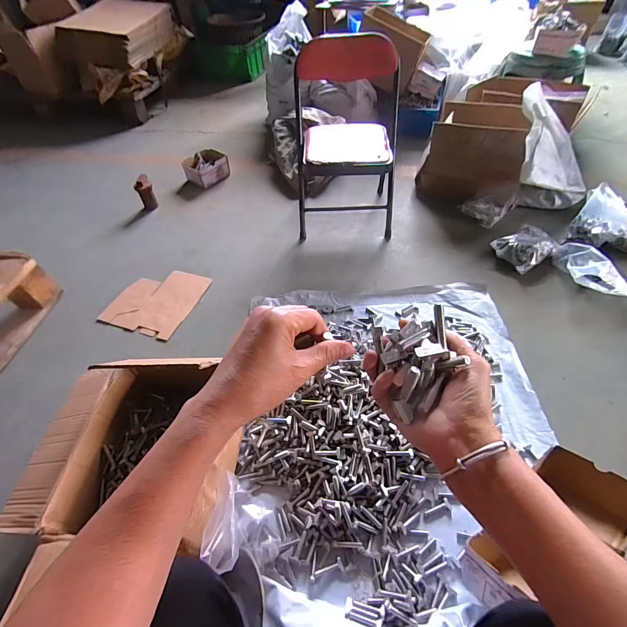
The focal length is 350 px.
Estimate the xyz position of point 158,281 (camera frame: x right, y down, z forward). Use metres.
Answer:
(-0.524, -0.108, 1.170)

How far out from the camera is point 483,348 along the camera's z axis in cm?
90.2

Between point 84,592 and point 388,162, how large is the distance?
1151 mm

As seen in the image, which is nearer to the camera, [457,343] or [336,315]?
[457,343]

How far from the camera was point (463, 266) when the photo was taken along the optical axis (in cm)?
112.6

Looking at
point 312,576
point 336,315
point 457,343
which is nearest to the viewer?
point 457,343

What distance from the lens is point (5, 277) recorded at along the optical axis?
0.98m

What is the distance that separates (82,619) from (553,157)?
1.54 m

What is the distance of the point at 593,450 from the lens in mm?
754

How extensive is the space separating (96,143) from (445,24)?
6.678 feet

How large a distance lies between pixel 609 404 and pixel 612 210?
0.64m

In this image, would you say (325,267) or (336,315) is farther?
(325,267)

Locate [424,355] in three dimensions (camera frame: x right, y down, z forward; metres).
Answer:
(0.093, 0.035, 0.291)

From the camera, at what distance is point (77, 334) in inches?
39.85

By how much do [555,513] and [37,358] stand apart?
1187 mm

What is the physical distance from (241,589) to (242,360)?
0.53m

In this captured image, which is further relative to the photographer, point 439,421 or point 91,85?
point 91,85

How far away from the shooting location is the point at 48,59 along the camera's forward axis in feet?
6.49

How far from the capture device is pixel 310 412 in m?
0.77

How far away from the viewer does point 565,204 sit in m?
1.29

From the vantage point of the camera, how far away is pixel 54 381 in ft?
3.05

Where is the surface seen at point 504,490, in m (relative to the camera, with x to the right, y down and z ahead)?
(0.134, 0.125, 0.244)

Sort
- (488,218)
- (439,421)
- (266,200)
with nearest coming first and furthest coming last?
(439,421) → (488,218) → (266,200)
